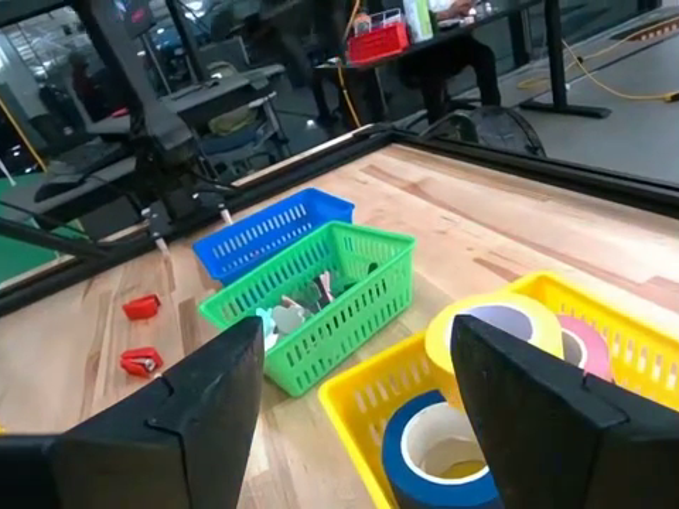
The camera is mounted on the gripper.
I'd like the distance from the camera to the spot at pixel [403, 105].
around 347.2 cm

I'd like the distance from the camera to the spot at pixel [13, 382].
around 47.2 cm

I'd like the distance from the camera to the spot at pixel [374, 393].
around 25.7 cm

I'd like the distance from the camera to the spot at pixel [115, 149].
around 117.7 cm

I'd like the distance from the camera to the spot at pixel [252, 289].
around 38.5 cm

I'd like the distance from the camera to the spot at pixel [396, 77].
around 336.3 cm

